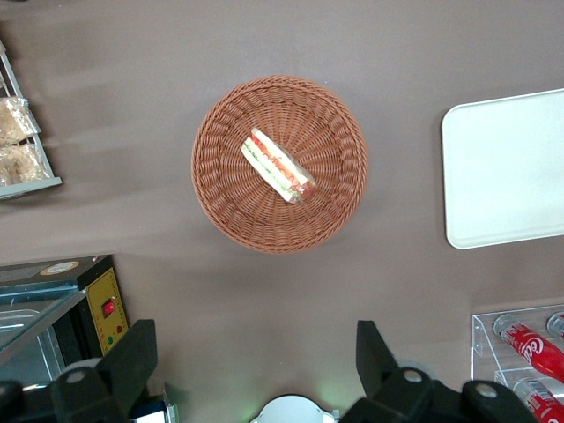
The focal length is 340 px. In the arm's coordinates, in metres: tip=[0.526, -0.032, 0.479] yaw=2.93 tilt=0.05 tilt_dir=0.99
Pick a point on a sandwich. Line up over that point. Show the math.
Sandwich: at (278, 166)
Going straight down, the gripper lands at: (280, 190)
Error right in the picture ≈ -0.001 m
Error up in the picture ≈ 0.050 m
Picture right, in the arm's axes = (cos(yaw), sin(yaw)) = (cos(2.93), sin(2.93)) = (-0.978, 0.210)
Picture up, in the arm's axes = (-sin(yaw), cos(yaw)) = (-0.210, -0.978)
Move = error right × picture right + error up × picture up = -0.001 × (-0.978, 0.210) + 0.050 × (-0.210, -0.978) = (-0.010, -0.049) m
Goal = tip + move = (0.526, -0.032) + (-0.010, -0.049) = (0.516, -0.081) m
Length of the move = √((-0.010)² + (-0.049)²) = 0.050 m
Lined up before moving (within 0.02 m)? 0.050 ≥ 0.02, so no
